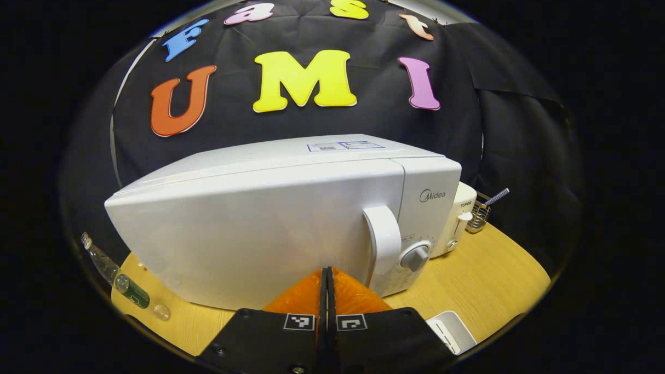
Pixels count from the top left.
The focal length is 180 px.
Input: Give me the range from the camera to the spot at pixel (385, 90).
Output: 542 millimetres
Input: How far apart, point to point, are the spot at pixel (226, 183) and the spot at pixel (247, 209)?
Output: 25 millimetres
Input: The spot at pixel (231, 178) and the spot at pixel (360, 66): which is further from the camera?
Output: The spot at pixel (360, 66)
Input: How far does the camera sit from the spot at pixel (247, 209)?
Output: 104 millimetres
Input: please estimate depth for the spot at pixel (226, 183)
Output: 101 millimetres
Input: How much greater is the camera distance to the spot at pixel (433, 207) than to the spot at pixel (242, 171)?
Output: 23 millimetres
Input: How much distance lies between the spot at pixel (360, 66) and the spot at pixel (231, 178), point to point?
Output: 672 millimetres
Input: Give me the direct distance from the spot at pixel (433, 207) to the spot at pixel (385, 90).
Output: 599 millimetres
